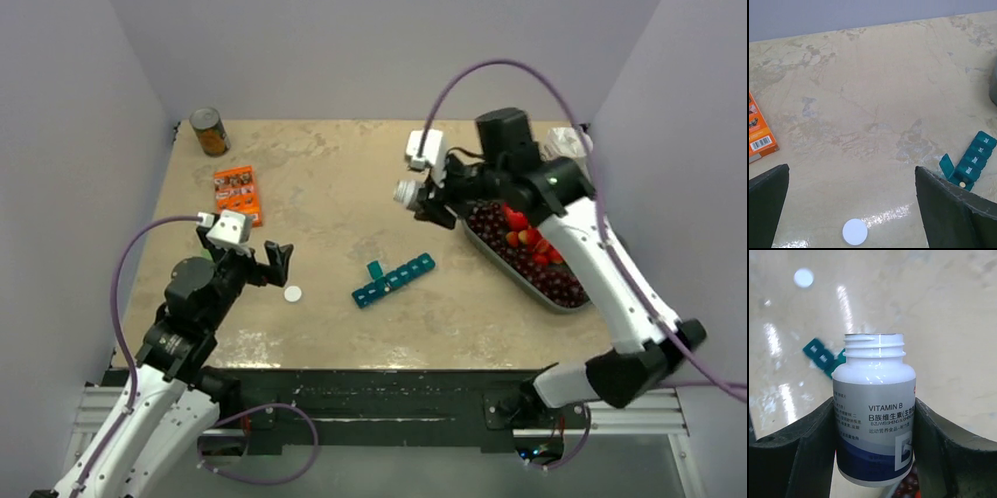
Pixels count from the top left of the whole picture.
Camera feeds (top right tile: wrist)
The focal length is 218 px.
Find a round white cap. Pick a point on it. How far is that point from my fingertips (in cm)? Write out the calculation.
Where the fingertips would meet: at (851, 171), depth ~ 14.8 cm
Round white cap: at (855, 231), depth ~ 33.2 cm
Ahead = object depth - fingertip depth = 33.2 - 14.8 = 18.4 cm
Right of the fingertips ~ -0.4 cm
Down from the fingertips ~ 12.3 cm
Straight-line distance = sqrt(ahead**2 + right**2 + down**2) = sqrt(18.4**2 + (-0.4)**2 + 12.3**2) = 22.1 cm
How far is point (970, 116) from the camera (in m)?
0.486
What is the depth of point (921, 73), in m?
0.553
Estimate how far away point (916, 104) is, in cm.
49.5
